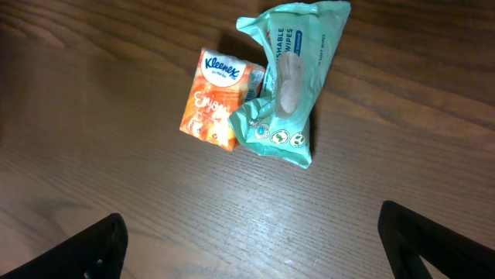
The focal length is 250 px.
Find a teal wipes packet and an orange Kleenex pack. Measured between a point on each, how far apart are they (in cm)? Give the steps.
Teal wipes packet: pixel (290, 85), depth ≈ 17.2 cm
Orange Kleenex pack: pixel (218, 98), depth ≈ 19.9 cm
Difference in the image plane ≈ 5.2 cm
Depth difference = 19.9 - 17.2 = 2.7 cm
Distance = √(difference in the image plane² + depth difference²) = √(5.2² + 2.7²) = 5.9 cm
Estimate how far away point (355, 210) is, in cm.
21.3
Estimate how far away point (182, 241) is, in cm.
27.3
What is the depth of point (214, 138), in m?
0.209
